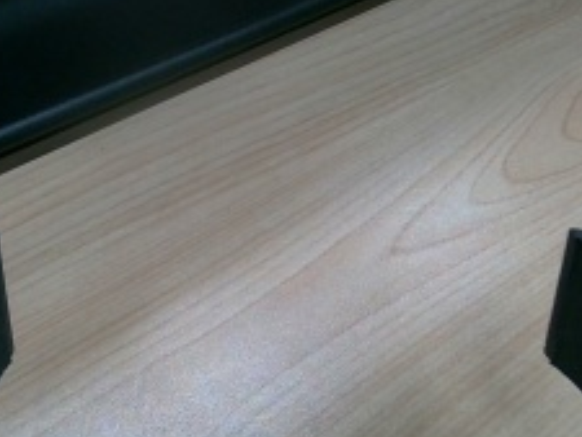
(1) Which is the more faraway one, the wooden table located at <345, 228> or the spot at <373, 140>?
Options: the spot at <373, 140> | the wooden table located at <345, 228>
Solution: the spot at <373, 140>
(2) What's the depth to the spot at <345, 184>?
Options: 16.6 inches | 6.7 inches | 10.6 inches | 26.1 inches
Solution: 6.7 inches
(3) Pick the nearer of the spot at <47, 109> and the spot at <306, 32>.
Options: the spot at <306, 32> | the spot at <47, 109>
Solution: the spot at <47, 109>
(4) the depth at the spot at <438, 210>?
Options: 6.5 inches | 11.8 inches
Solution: 6.5 inches
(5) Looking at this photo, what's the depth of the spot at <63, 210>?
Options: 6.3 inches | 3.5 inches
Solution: 6.3 inches
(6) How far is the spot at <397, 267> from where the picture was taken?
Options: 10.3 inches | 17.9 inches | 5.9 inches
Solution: 5.9 inches
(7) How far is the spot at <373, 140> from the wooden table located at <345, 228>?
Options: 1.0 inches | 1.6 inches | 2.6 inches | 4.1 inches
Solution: 1.6 inches
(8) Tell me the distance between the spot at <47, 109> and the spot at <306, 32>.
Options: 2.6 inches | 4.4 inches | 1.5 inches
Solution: 4.4 inches
